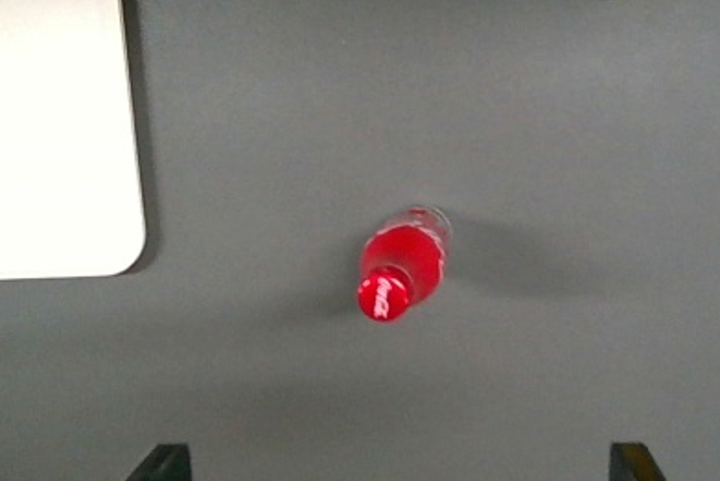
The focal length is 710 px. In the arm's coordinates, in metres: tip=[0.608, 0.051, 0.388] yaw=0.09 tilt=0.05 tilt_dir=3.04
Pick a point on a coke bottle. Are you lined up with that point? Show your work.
Coke bottle: at (402, 266)
Going straight down, the gripper lands at: (451, 220)
Gap right in the image ≈ -0.024 m
Gap up in the image ≈ -0.005 m
Image right, in the arm's axes = (cos(yaw), sin(yaw)) = (cos(0.09), sin(0.09)) = (0.996, 0.090)
Image up, in the arm's axes = (-sin(yaw), cos(yaw)) = (-0.090, 0.996)
Move = gap right × image right + gap up × image up = -0.024 × (0.996, 0.090) + (-0.005) × (-0.090, 0.996) = (-0.023, -0.007) m
Target = tip + move = (0.608, 0.051) + (-0.023, -0.007) = (0.585, 0.044) m
Length of the move = √((-0.023)² + (-0.007)²) = 0.024 m
Lined up (within 0.02 m)? 0.024 ≥ 0.02, so no
